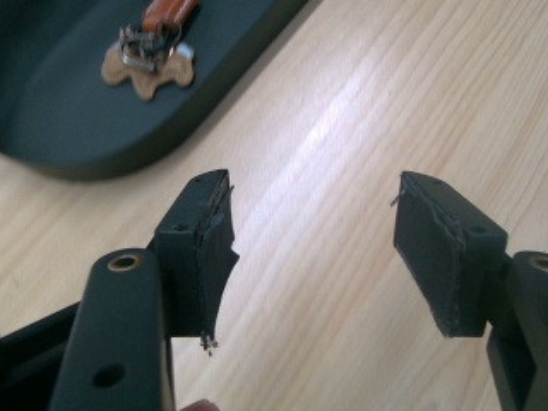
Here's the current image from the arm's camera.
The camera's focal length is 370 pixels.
**Question:** what is distance between the keychain at x=153, y=53 and the tray floor at x=31, y=95
Reply in plain English.
**Answer:** I'd say 8.1 cm.

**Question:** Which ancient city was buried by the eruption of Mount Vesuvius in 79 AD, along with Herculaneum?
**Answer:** Pompeii

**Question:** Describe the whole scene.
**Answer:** A pair of black gripper jaws with worn, ragged pads reaches over a light wood-grain surface. In the upper left is a dark tray with rounded corners, holding a blurry bunch of metal rings with a tan, bone-like shape and a reddish-brown piece. The area between the jaws is empty.

**Question:** Checking: how far is the keychain at x=153, y=53 from my camera right now? Reply in plain English.
**Answer:** Maybe 22.8 cm.

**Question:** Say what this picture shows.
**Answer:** Two dark gripper fingers are held open over a pale wood-grain surface, with a dark tray holding a small keychain-like item nearby.

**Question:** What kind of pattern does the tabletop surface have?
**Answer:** It has a light wood-grain pattern of fine, streaky lines.

**Question:** Looking at this photo, is the tray floor at x=31, y=95 farther from the camera than the spot at x=139, y=273?
**Answer:** yes

